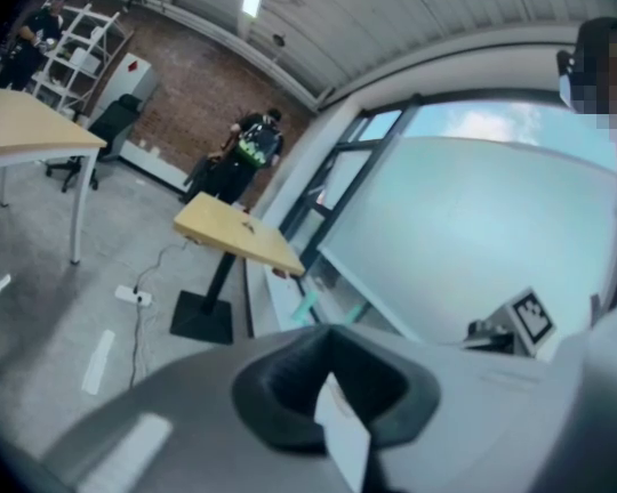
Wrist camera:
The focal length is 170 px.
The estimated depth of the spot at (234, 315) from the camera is 129.2 centimetres.
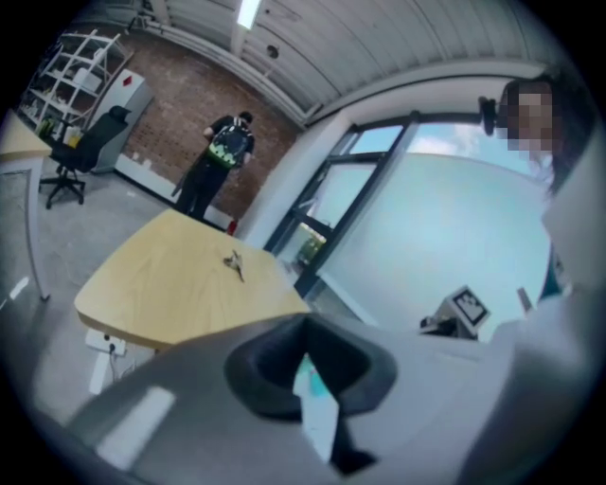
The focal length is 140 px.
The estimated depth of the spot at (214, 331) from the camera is 23.0 centimetres.
